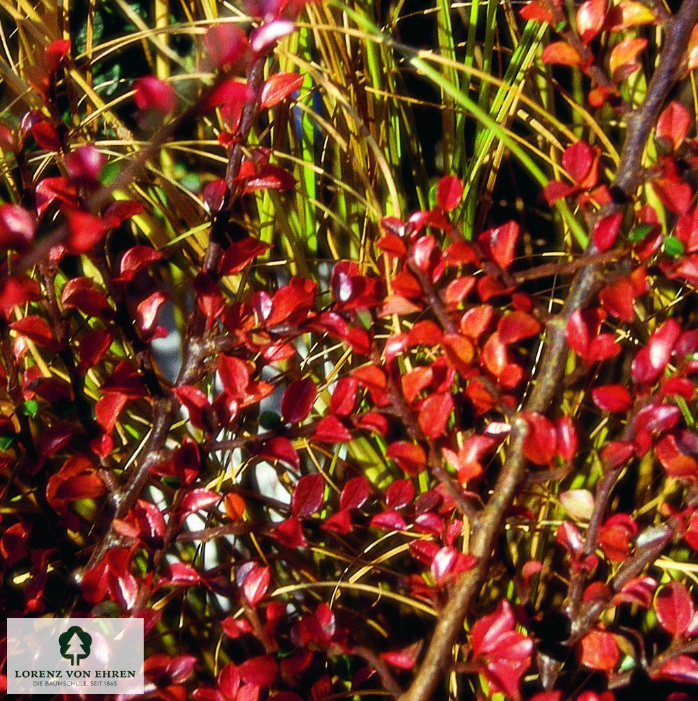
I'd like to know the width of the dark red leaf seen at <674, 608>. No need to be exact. roughly 8 mm
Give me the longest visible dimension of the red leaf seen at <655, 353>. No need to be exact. roughly 14 mm
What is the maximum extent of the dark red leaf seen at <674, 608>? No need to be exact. roughly 11 mm
